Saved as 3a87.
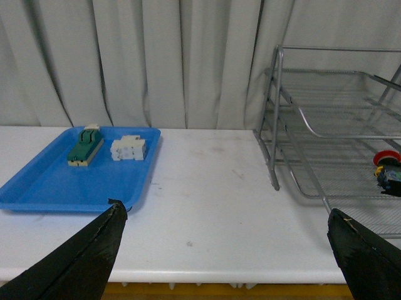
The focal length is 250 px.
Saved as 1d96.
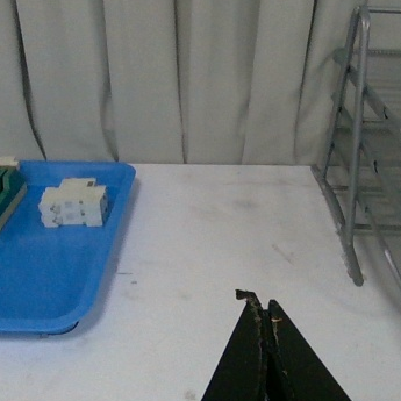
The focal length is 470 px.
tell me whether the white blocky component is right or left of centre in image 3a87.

Left.

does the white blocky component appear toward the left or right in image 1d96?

Left.

